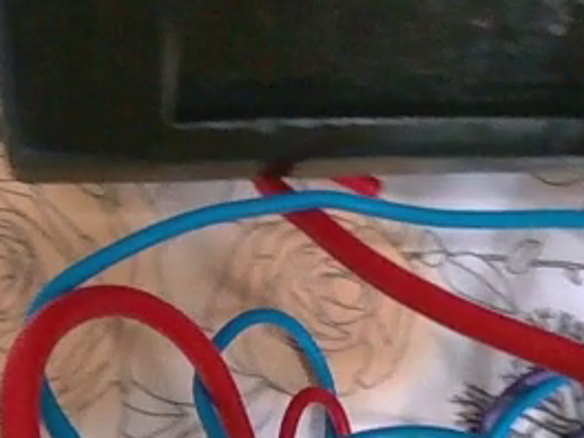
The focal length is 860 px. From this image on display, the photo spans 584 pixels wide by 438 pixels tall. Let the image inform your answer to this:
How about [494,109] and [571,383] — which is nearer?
[494,109]

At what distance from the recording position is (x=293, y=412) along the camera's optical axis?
0.11 meters

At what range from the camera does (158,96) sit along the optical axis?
76mm

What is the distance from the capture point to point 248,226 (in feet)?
0.37

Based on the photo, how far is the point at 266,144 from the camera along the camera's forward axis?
0.08 metres

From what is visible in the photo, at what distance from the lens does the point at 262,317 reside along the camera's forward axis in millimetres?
111

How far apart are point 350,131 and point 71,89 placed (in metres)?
0.03

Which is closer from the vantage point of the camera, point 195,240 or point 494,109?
point 494,109

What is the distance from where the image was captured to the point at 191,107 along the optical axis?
0.256 feet

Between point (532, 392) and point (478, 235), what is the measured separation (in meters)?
0.02

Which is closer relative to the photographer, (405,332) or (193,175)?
(193,175)

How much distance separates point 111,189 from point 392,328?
41 millimetres

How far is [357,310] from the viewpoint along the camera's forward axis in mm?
115

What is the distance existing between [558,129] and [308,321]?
4.1 centimetres

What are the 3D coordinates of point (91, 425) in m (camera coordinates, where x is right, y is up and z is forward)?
(-0.025, -0.025, 0.104)

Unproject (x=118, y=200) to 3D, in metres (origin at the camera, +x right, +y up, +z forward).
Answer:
(-0.022, 0.002, 0.110)

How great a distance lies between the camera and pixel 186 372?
10.8 centimetres

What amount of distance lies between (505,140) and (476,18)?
0.01 metres

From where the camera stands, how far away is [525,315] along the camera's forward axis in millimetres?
120

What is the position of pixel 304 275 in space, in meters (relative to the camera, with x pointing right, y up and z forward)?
(0.001, -0.007, 0.114)
